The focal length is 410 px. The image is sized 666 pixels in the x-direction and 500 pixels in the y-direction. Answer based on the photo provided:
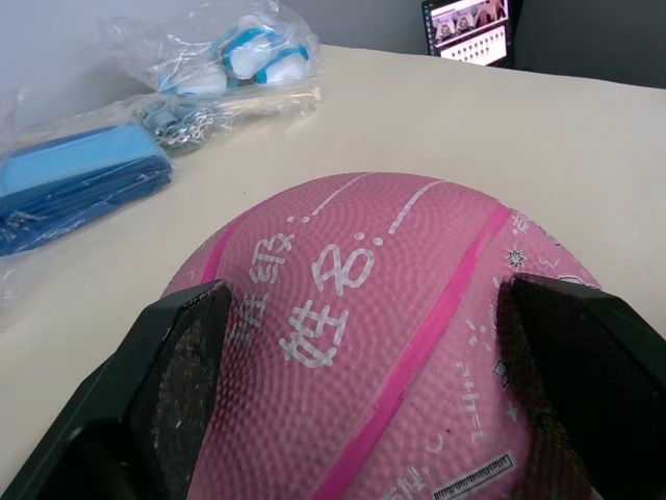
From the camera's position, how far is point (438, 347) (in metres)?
0.081

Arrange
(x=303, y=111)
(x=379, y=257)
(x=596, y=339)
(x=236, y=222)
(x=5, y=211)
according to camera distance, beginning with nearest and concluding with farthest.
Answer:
(x=596, y=339) < (x=379, y=257) < (x=236, y=222) < (x=5, y=211) < (x=303, y=111)

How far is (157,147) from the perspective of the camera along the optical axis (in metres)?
0.417

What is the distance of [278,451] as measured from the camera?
0.075 metres

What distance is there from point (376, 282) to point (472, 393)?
0.029 m

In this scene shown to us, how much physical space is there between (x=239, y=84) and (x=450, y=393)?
559mm

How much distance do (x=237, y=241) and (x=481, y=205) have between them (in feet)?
0.219

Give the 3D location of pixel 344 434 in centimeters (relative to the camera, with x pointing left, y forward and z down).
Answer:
(-0.2, 7.3, 3.4)

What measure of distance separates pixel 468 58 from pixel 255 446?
108.6 cm

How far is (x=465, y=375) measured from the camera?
3.17 inches

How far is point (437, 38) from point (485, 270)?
3.169 ft

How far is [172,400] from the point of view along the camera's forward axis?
2.64 inches

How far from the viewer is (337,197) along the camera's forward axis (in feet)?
0.369

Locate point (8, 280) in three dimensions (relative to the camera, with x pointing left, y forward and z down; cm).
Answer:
(28.2, 34.9, 2.9)

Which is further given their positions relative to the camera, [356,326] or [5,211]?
[5,211]

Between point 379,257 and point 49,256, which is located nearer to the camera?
point 379,257

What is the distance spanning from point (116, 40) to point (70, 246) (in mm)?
356

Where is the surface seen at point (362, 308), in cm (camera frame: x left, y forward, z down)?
(-0.6, 8.5, 1.3)

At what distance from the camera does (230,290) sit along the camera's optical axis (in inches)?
4.00

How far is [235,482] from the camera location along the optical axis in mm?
77

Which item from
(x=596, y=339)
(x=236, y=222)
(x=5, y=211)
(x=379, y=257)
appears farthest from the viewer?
(x=5, y=211)

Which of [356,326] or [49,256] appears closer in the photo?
[356,326]

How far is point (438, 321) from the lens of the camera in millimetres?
83
